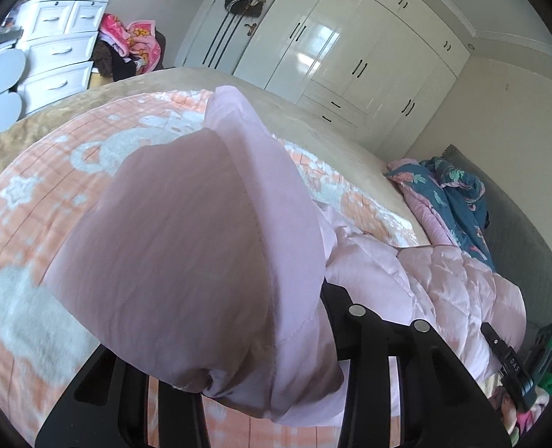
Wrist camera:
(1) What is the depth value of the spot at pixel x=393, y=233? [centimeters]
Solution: 59.9
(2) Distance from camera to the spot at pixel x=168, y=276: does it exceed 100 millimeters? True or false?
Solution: False.
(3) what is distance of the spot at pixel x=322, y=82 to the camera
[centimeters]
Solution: 205.8
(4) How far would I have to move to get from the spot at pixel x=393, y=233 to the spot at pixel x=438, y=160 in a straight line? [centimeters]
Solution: 108.4
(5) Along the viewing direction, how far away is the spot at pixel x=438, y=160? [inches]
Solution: 46.9
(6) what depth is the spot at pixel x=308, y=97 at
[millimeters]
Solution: 2188
